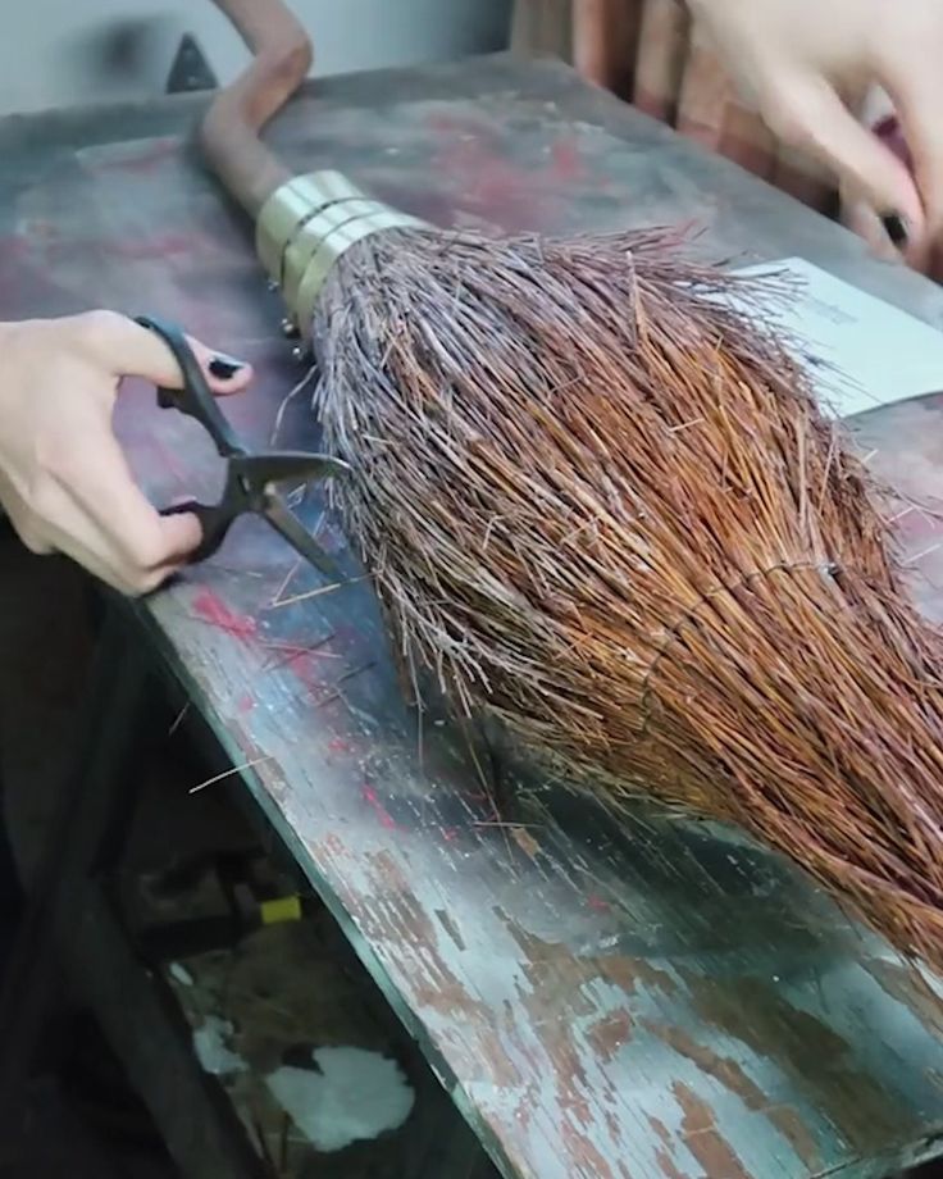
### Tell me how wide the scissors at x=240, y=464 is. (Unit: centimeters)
Approx. 7.4 cm.

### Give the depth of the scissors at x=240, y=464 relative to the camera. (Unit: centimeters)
Approx. 107.4 cm.

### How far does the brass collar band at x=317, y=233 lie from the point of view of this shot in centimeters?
Approx. 122.8 cm.

